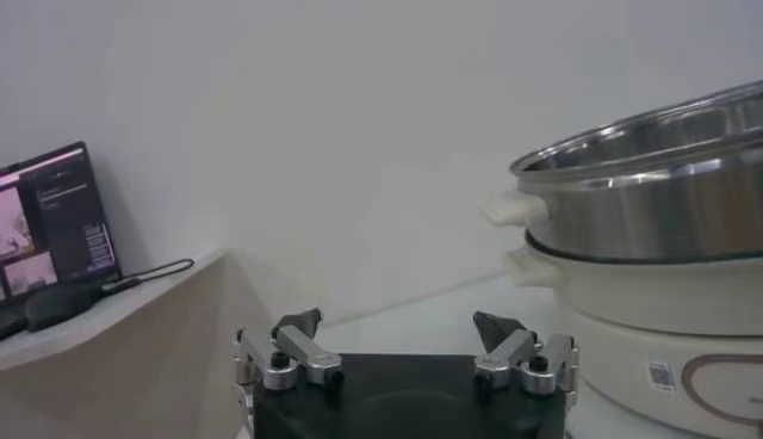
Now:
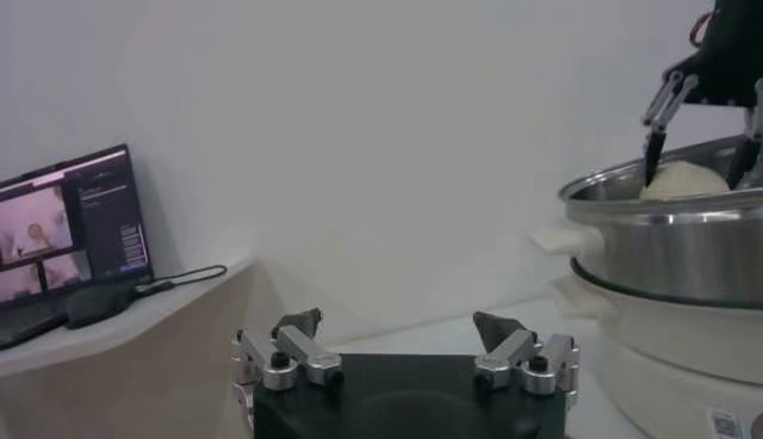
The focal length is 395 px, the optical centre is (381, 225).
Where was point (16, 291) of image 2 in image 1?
out of view
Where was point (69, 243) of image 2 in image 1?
[31, 247]
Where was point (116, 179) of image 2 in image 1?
[75, 178]
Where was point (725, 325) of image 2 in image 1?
[654, 281]
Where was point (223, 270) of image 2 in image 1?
[190, 263]
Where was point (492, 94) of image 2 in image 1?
[452, 74]
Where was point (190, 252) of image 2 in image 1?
[158, 248]
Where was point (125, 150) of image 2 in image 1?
[83, 148]
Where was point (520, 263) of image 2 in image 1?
[488, 239]
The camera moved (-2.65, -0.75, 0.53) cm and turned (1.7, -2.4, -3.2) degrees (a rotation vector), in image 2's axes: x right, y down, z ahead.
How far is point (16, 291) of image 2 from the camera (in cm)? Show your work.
Match in image 1: out of view, so can't triangulate
Estimated depth ≈ 78.3 cm
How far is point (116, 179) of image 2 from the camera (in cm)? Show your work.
Match in image 1: (75, 178)
Lens distortion: small
Corrected for the turn = (75, 178) rotated by (-1.7, 2.4, 3.2) degrees = (104, 175)
Parallax in x = 104 − 116 = -12 px
Pixels from centre = 104 − 381 = -277 px
Depth = (focal length × move right − pixels from centre × move ahead) ÷ parallax = (395 × (-2.65) − (-277) × 0.53) ÷ (-12) = (-1046.75 − (-146.81)) ÷ (-12) = -899.94 ÷ (-12) = 75.0 cm
